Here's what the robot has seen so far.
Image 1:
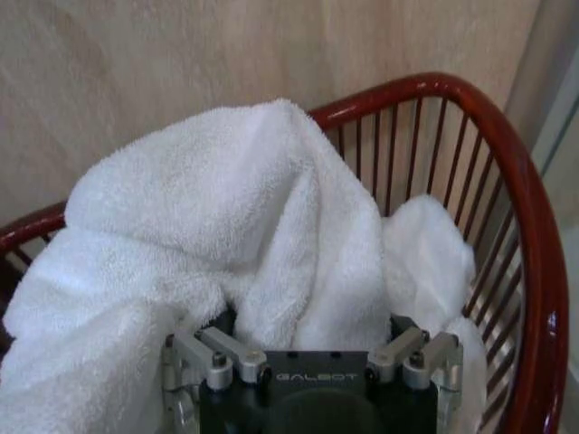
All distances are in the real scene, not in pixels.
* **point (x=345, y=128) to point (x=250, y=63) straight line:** 0.093 m
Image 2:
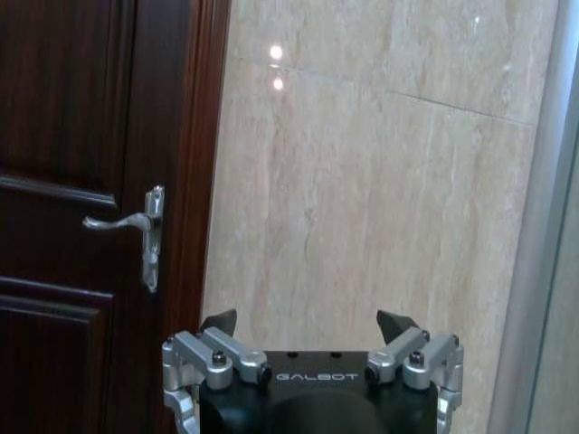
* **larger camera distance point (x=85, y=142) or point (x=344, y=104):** point (x=85, y=142)
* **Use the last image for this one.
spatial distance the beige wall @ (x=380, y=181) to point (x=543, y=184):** 0.263 m
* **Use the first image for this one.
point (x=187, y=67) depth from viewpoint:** 0.220 m
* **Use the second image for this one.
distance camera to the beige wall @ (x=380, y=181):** 0.473 m
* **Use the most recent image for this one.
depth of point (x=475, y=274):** 0.495 m
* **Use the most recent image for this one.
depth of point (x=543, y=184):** 0.470 m
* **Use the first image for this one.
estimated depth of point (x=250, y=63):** 0.229 m
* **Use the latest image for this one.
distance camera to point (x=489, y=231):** 0.492 m
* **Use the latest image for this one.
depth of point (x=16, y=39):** 0.519 m
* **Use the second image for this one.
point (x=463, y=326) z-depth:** 0.501 m
